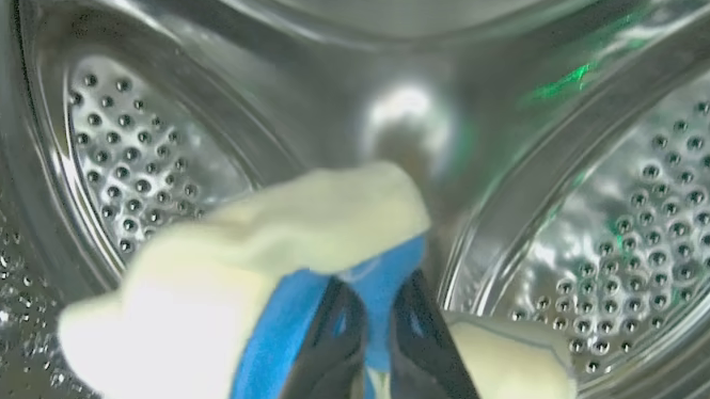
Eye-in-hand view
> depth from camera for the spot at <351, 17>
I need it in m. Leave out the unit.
0.299
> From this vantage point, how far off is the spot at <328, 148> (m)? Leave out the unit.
0.319
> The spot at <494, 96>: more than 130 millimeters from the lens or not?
yes
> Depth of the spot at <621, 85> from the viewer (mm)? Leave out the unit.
291
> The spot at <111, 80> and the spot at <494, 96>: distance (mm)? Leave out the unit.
223
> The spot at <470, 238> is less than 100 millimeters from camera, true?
no
